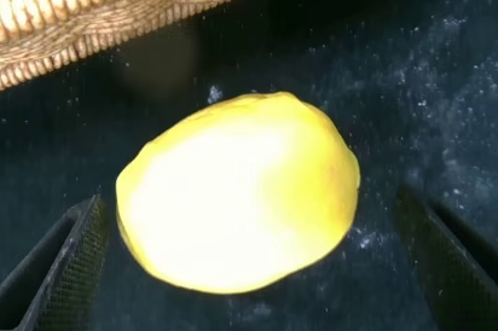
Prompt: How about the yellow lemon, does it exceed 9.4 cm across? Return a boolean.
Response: False

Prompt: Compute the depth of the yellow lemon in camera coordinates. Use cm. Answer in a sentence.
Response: I'd say 10.6 cm.

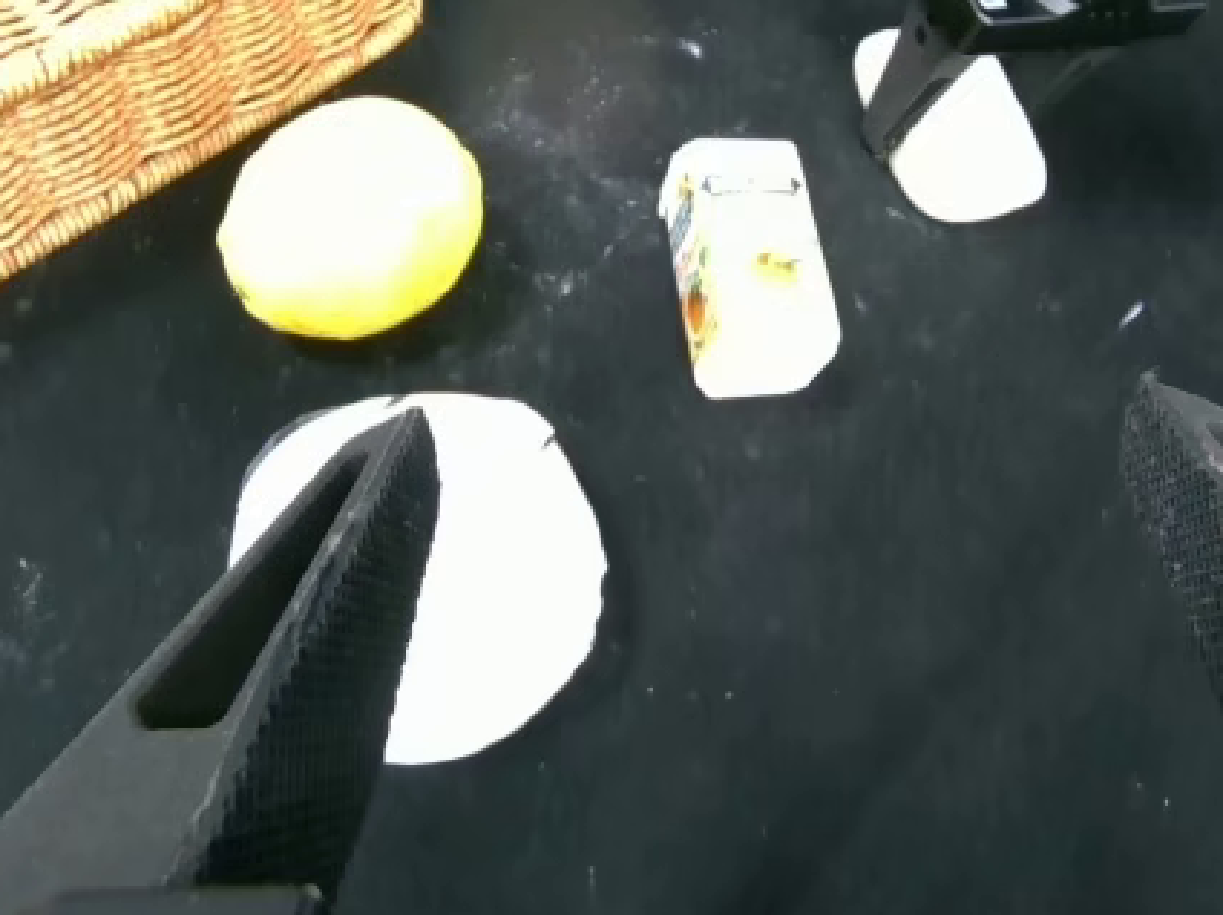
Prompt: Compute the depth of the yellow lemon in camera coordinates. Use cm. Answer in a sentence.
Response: I'd say 26.3 cm.

